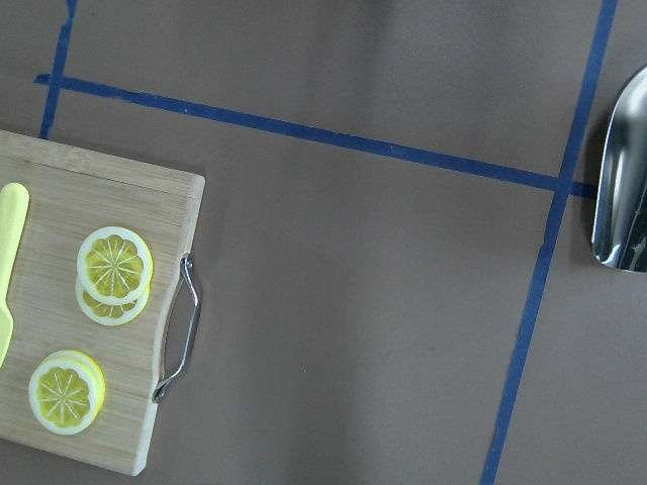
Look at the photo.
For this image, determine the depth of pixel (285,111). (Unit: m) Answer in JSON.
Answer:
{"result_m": 0.36}
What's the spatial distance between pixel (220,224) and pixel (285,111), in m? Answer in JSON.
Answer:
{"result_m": 0.10}
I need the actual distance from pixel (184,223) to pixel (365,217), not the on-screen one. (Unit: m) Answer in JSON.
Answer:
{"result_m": 0.14}
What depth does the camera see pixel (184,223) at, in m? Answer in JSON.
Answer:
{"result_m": 0.35}
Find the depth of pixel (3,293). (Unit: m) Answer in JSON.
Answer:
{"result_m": 0.37}
